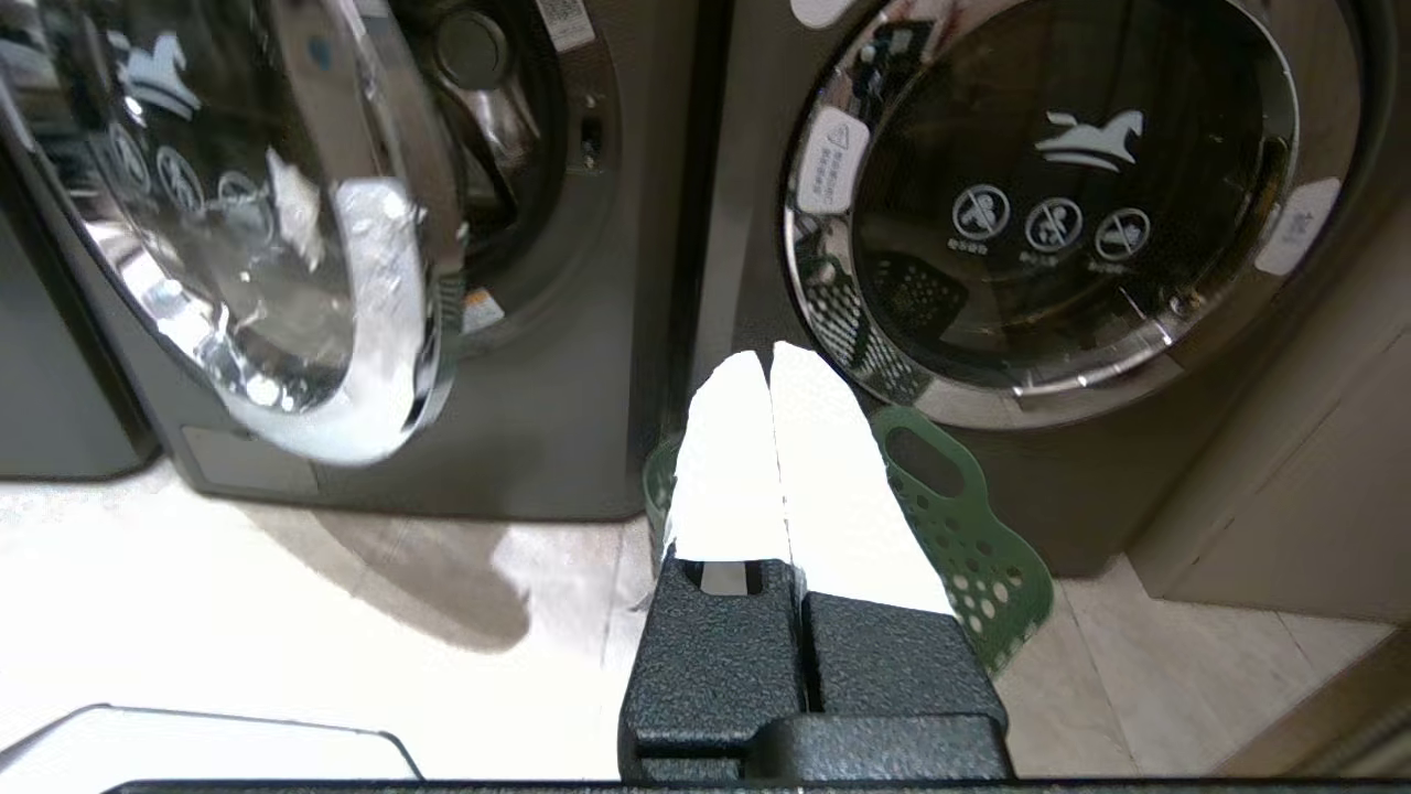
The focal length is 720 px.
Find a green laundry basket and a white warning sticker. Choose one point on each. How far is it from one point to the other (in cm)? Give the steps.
Green laundry basket: pixel (992, 569), depth ~ 77.7 cm
White warning sticker: pixel (840, 136), depth ~ 67.3 cm
Gap across the image ~ 46.7 cm
Depth gap = 77.7 - 67.3 = 10.4 cm
Distance = sqrt(gap across the image**2 + depth gap**2) = sqrt(46.7**2 + 10.4**2) = 47.8 cm
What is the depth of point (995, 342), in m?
0.809
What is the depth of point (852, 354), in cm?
81.9
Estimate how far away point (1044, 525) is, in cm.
101.2
